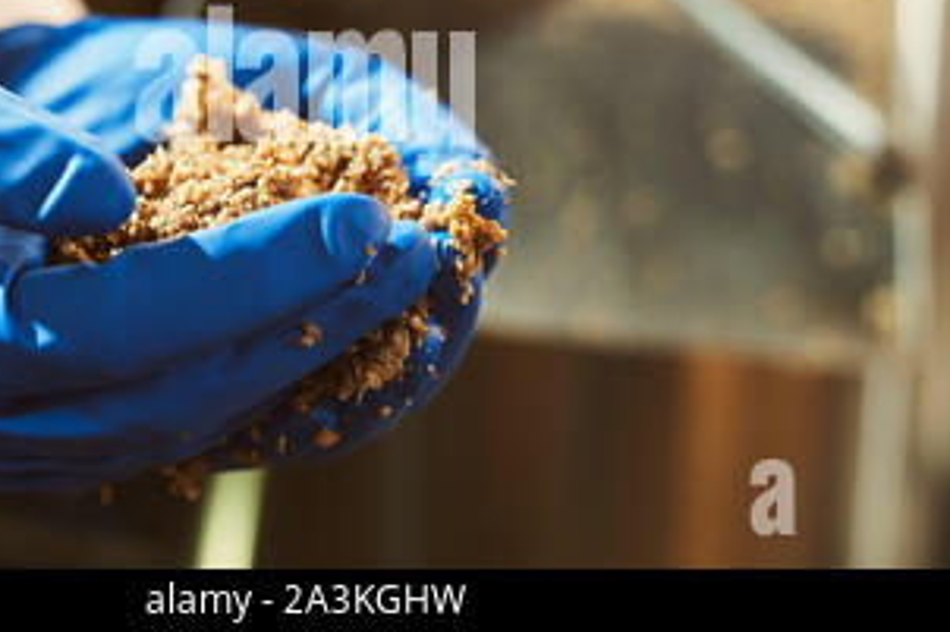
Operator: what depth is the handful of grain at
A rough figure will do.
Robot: 416 mm.
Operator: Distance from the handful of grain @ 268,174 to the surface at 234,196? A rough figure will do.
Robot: 13 mm.
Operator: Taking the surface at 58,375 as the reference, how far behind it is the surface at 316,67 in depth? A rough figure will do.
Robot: 105 mm.
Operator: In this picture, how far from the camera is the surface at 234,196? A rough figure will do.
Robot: 410 mm.
